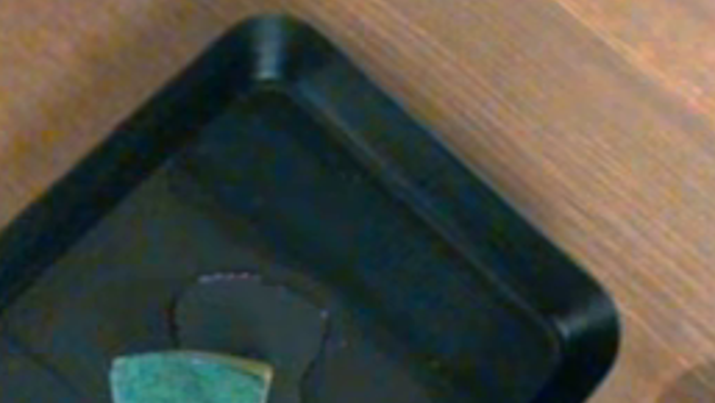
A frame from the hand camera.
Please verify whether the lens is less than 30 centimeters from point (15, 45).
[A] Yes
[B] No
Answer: [B] No
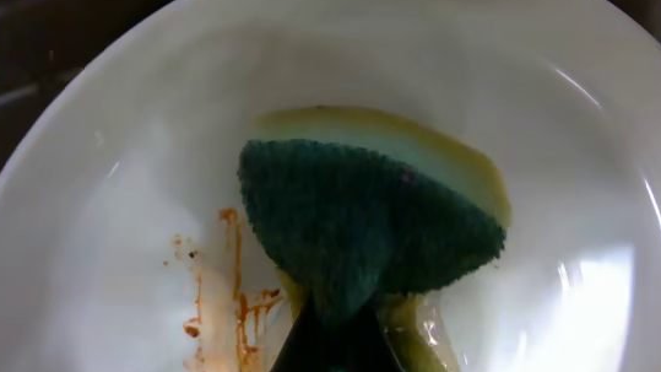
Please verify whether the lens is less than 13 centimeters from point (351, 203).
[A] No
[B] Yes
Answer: [B] Yes
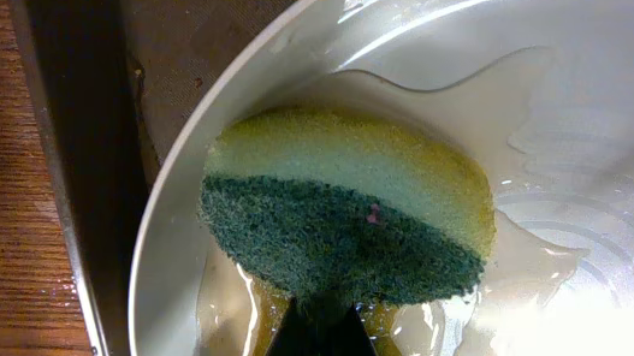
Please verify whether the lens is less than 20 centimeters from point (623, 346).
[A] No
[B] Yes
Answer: [B] Yes
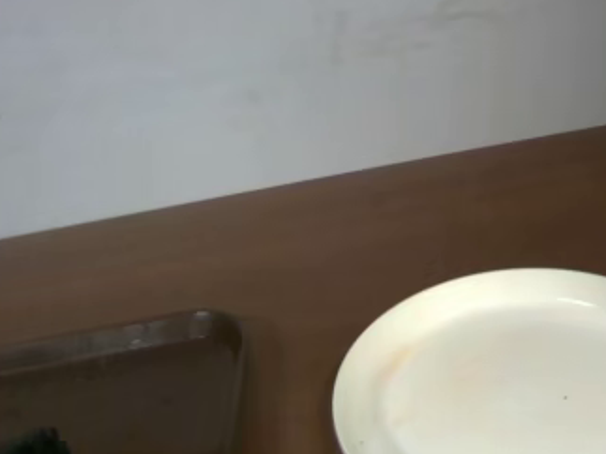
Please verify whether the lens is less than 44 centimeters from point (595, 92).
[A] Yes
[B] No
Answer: [B] No
